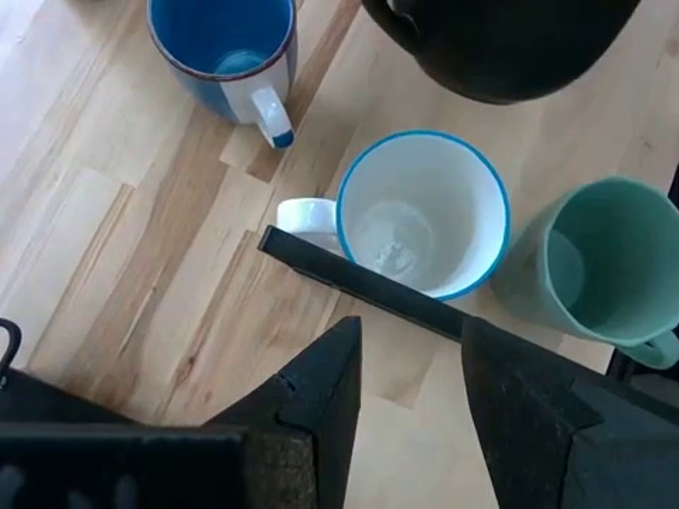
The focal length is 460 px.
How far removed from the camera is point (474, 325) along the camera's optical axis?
0.096 m

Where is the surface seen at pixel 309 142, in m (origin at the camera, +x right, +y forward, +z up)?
(-0.024, 0.376, 0.091)

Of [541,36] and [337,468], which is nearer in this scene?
[337,468]

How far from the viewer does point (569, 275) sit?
1.061ft

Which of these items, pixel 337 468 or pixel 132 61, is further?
pixel 132 61

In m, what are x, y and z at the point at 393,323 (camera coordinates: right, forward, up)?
(0.044, 0.360, -0.054)

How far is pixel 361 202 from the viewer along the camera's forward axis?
27.3 centimetres

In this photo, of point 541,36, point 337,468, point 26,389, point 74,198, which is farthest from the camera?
point 74,198

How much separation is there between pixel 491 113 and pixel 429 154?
0.181 m

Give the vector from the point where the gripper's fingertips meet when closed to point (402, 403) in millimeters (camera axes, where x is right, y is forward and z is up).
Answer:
(30, 244, -96)

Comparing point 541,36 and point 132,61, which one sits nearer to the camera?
point 541,36

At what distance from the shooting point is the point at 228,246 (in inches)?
14.30

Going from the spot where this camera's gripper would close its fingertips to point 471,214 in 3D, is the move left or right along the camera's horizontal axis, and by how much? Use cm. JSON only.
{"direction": "right", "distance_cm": 5.5}

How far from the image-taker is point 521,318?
0.317 metres

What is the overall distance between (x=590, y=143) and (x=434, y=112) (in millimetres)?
141

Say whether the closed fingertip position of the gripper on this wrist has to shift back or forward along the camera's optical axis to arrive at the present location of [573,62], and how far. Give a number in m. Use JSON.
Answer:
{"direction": "forward", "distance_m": 0.068}

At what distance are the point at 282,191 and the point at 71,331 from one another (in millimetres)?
186

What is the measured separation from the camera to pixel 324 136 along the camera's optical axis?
37.7 cm

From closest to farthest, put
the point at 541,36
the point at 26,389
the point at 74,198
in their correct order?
the point at 541,36 < the point at 26,389 < the point at 74,198

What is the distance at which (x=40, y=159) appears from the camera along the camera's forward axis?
1.200 ft

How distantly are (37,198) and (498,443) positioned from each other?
388 mm

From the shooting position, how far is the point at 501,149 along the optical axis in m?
0.380

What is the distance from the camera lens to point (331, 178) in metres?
0.373

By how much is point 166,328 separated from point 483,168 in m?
0.259

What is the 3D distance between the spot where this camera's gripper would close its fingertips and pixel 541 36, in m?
0.132

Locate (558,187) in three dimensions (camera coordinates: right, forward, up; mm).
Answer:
(188, 378, 58)

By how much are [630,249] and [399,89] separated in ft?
0.722
